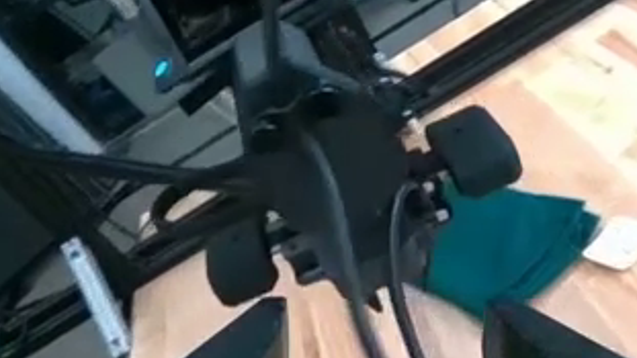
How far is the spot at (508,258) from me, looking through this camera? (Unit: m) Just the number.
0.550

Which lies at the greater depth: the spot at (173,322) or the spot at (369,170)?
spot at (173,322)

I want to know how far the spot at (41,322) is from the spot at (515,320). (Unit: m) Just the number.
0.926

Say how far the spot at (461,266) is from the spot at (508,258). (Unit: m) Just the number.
0.043

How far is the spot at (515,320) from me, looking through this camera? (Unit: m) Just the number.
0.092

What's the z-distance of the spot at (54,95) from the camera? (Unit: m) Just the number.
3.774

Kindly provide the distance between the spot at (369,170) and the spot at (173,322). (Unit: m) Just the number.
0.550

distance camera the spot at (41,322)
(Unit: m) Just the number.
0.906

